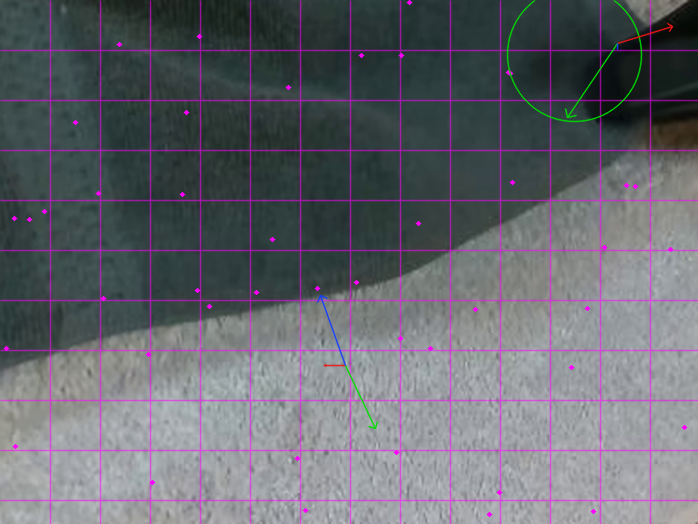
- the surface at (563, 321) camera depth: 380 millimeters
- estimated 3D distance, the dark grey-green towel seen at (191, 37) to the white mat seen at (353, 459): 139 millimeters
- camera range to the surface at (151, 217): 324 millimeters
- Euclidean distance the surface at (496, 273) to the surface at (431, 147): 47 millimeters
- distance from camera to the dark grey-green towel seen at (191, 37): 342 millimeters
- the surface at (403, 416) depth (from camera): 346 millimeters
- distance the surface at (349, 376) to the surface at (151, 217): 77 millimeters
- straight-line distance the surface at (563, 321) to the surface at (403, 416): 72 millimeters
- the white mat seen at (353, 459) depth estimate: 336 millimeters
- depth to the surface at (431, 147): 372 millimeters
